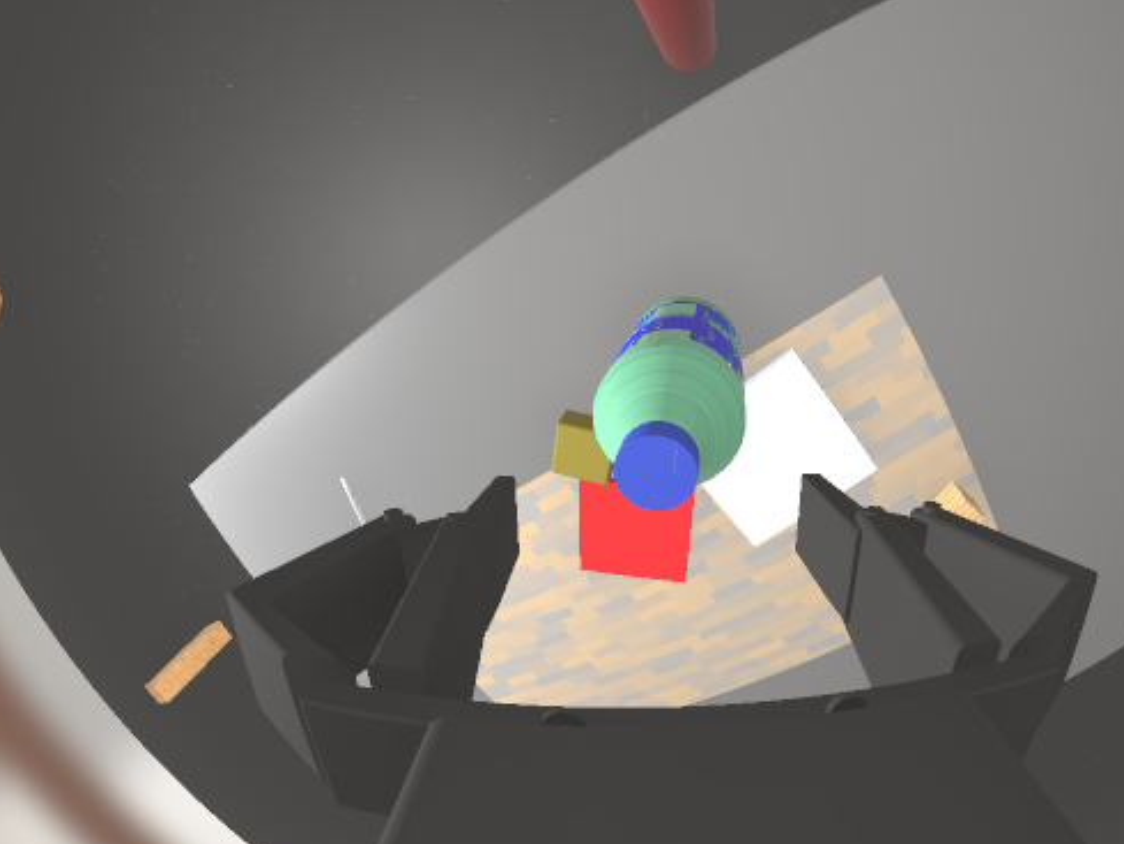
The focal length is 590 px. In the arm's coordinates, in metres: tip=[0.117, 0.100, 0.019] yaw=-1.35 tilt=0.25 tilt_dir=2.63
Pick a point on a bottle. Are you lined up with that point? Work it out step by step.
Bottle: pixel (672, 403)
Spot straight below the gripper: (674, 450)
Offset right in the picture ≈ -0.003 m
Offset up in the picture ≈ 0.008 m
Picture right, in the arm's axes = (cos(yaw), sin(yaw)) = (cos(-1.35), sin(-1.35)) = (0.219, -0.976)
Picture up, in the arm's axes = (-sin(yaw), cos(yaw)) = (0.976, 0.219)
Move = offset right × picture right + offset up × picture up = -0.003 × (0.219, -0.976) + 0.008 × (0.976, 0.219) = (0.007, 0.005) m
New position = tip + move = (0.117, 0.100) + (0.007, 0.005) = (0.124, 0.105) m
Distance to move = √(0.007² + 0.005²) = 0.009 m
Lined up (within 0.02 m)? 0.009 < 0.02, so yes
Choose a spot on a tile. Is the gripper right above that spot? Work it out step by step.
Tile: pixel (784, 449)
Spot straight below the gripper: (674, 450)
Offset right in the picture ≈ 0.057 m
Offset up in the picture ≈ -0.068 m
Picture right, in the arm's axes = (cos(yaw), sin(yaw)) = (cos(-1.35), sin(-1.35)) = (0.219, -0.976)
Picture up, in the arm's axes = (-sin(yaw), cos(yaw)) = (0.976, 0.219)
Move = offset right × picture right + offset up × picture up = 0.057 × (0.219, -0.976) + (-0.068) × (0.976, 0.219) = (-0.054, -0.071) m
New position = tip + move = (0.117, 0.100) + (-0.054, -0.071) = (0.063, 0.029) m
Distance to move = √((-0.054)² + (-0.071)²) = 0.089 m
Lined up (within 0.02 m)? 0.089 ≥ 0.02, so no
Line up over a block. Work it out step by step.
Block: pixel (580, 449)
Spot straight below the gripper: (674, 450)
Offset right in the picture ≈ -0.068 m
Offset up in the picture ≈ -0.070 m
Picture right, in the arm's axes = (cos(yaw), sin(yaw)) = (cos(-1.35), sin(-1.35)) = (0.219, -0.976)
Picture up, in the arm's axes = (-sin(yaw), cos(yaw)) = (0.976, 0.219)
Move = offset right × picture right + offset up × picture up = -0.068 × (0.219, -0.976) + (-0.070) × (0.976, 0.219) = (-0.083, 0.051) m
New position = tip + move = (0.117, 0.100) + (-0.083, 0.051) = (0.034, 0.151) m
Distance to move = √((-0.083)² + 0.051²) = 0.097 m
Lined up before moving (within 0.02 m)? 0.097 ≥ 0.02, so no
